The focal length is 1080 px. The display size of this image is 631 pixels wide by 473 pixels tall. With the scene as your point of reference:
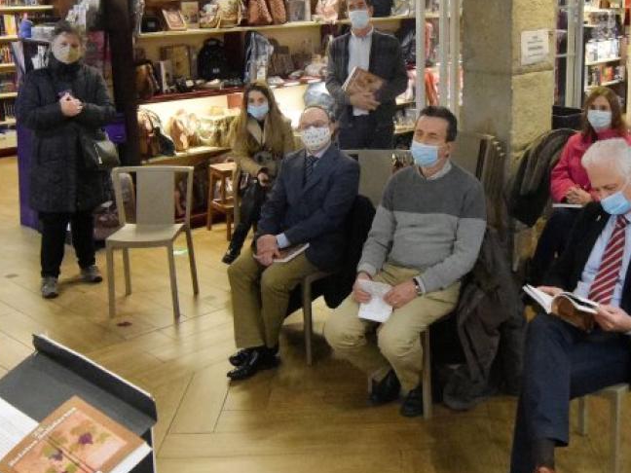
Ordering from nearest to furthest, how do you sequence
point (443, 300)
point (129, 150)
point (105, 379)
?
point (105, 379)
point (443, 300)
point (129, 150)

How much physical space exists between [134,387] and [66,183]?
486 cm

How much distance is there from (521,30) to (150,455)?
5283 millimetres

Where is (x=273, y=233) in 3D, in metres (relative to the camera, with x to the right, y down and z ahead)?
(-0.20, -0.01, 5.34)

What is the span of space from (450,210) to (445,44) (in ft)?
9.23

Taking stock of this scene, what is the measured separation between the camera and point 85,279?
7.01 meters

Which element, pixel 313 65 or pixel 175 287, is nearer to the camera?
pixel 175 287

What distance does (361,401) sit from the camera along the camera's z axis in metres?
4.93

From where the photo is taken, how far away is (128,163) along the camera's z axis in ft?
26.6

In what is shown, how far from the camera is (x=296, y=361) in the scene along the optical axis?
547 centimetres

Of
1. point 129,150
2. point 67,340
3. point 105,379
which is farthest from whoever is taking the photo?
point 129,150

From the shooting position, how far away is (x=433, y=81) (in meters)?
7.72

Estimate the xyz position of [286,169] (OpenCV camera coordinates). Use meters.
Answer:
(-0.13, -0.32, 5.31)

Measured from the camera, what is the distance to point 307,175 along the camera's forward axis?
5263 millimetres

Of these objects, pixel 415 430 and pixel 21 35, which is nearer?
pixel 415 430

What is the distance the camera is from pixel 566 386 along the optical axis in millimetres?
3688

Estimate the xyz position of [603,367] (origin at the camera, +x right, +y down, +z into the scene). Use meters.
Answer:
(1.04, 0.47, 3.78)

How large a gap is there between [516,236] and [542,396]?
314 cm

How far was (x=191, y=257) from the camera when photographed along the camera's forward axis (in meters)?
6.58

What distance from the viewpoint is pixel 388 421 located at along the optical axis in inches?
186

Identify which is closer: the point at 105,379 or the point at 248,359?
the point at 105,379

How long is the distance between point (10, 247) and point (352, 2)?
2.99 metres

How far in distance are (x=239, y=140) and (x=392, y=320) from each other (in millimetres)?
2413
